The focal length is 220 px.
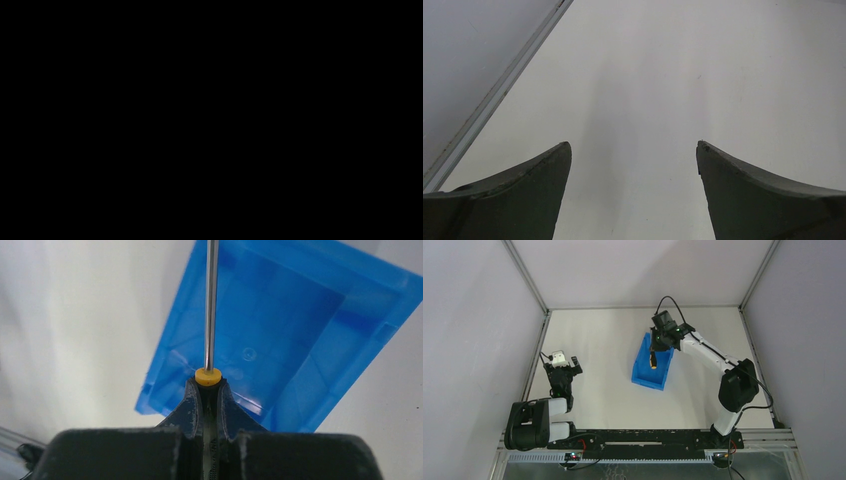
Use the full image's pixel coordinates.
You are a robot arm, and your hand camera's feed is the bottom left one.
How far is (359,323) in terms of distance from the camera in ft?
0.573

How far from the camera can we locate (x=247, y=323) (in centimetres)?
27.4

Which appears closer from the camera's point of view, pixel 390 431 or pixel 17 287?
pixel 390 431

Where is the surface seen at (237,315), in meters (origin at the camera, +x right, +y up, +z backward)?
(0.032, 0.057, -0.274)

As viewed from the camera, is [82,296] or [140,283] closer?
[140,283]

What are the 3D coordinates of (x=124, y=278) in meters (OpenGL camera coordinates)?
(-0.127, 0.117, -0.304)

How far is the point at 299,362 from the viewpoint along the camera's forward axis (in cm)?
26.9

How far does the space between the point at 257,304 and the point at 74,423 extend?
412 mm

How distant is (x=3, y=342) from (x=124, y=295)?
12.01 inches

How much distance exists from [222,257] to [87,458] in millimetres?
269

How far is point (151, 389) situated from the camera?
8.41 inches

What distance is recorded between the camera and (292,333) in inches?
10.30

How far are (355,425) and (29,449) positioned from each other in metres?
0.639

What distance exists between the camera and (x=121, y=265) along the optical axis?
0.300 metres

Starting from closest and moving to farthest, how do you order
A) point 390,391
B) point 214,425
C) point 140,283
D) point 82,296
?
point 214,425
point 390,391
point 140,283
point 82,296

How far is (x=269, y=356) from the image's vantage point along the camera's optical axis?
10.91 inches

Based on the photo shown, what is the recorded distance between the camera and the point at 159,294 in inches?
11.61
